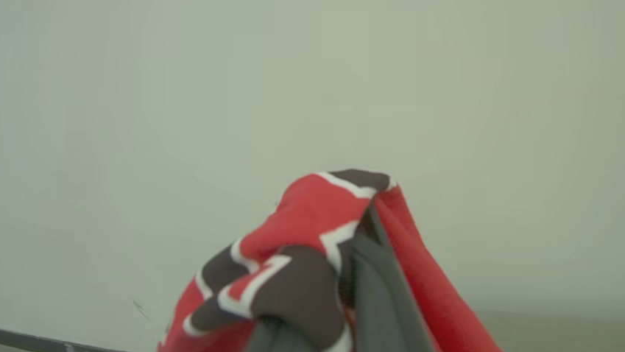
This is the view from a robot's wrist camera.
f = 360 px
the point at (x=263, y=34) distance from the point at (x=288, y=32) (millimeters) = 33
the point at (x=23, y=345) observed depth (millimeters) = 814
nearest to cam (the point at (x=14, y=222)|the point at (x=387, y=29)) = point at (x=387, y=29)
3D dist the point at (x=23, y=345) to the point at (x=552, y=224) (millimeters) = 1071
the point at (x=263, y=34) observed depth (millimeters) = 467
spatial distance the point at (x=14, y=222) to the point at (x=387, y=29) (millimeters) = 745
